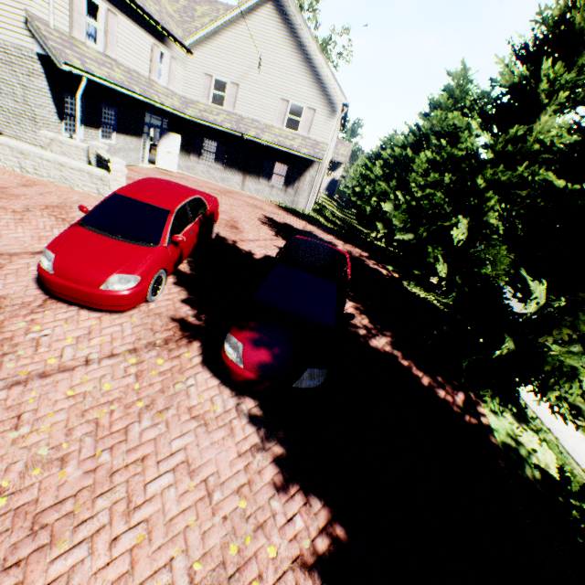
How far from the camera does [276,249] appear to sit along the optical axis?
989cm

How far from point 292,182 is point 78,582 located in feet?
65.5

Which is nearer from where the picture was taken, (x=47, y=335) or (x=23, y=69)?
(x=47, y=335)

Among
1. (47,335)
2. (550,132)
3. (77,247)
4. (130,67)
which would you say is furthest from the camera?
(130,67)

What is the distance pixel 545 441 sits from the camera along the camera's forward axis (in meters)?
6.01

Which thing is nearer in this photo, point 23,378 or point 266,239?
point 23,378

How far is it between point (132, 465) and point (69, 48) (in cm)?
1409

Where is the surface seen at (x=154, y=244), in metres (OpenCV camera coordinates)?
(-2.76, -0.96, 5.83)

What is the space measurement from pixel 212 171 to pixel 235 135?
2.81 metres

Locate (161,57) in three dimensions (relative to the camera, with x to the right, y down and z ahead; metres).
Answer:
(-7.41, -13.29, 16.52)

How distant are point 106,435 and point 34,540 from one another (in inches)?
43.4

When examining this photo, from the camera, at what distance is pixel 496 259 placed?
10.2 meters

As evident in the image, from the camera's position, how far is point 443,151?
14.6 metres

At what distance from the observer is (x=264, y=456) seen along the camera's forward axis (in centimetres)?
411

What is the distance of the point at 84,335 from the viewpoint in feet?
16.3

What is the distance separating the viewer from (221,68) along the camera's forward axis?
17969 mm

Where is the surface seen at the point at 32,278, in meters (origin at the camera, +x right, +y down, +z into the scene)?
(-5.06, -0.28, 5.70)

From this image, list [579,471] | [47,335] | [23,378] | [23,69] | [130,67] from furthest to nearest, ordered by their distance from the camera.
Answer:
[130,67], [23,69], [579,471], [47,335], [23,378]

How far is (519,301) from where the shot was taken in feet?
22.5

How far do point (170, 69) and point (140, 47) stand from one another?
266 centimetres

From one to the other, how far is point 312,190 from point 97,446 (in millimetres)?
17691

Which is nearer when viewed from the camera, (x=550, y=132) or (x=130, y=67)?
(x=550, y=132)

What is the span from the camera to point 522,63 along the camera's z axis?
31.6 feet
